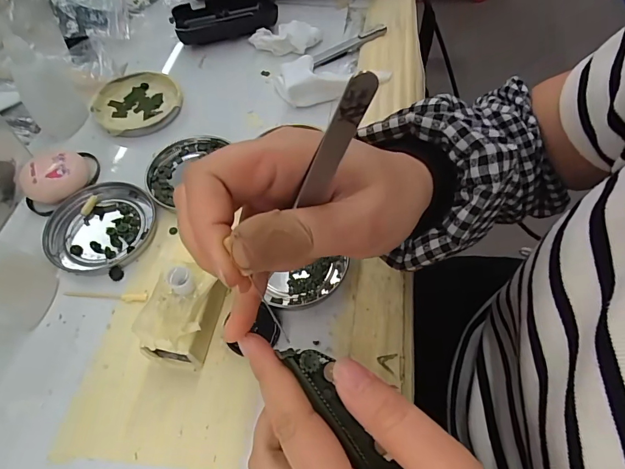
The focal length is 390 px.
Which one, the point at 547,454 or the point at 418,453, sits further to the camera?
the point at 547,454

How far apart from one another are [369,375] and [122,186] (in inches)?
10.02

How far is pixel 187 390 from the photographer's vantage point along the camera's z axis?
0.788 feet

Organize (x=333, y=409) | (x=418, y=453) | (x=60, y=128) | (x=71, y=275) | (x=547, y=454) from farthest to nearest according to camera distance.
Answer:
1. (x=60, y=128)
2. (x=71, y=275)
3. (x=547, y=454)
4. (x=333, y=409)
5. (x=418, y=453)

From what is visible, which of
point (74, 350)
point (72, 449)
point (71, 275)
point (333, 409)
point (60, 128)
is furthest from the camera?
point (60, 128)

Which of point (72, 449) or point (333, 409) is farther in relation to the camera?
point (72, 449)

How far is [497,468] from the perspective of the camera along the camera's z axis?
0.284 metres

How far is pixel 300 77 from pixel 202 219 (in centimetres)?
26.0

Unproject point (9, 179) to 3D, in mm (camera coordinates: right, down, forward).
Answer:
(-236, -43, 305)

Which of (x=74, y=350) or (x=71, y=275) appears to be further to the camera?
(x=71, y=275)

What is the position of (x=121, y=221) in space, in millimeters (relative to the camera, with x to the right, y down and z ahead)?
(-147, -10, 304)

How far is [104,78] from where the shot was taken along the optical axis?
0.378 meters

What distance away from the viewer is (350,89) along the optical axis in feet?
0.393

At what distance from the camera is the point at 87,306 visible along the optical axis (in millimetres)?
270

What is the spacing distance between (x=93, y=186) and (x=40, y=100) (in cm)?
9.1

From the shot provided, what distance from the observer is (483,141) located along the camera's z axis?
196 mm

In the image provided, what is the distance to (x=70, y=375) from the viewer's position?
245 mm

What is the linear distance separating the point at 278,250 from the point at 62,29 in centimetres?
43.3

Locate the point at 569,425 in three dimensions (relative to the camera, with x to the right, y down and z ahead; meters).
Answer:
(0.123, 0.092, 0.189)

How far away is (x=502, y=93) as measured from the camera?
0.319 m

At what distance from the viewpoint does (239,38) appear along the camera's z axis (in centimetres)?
43.2

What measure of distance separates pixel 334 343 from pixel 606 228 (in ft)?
0.535

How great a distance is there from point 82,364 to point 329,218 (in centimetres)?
19.9
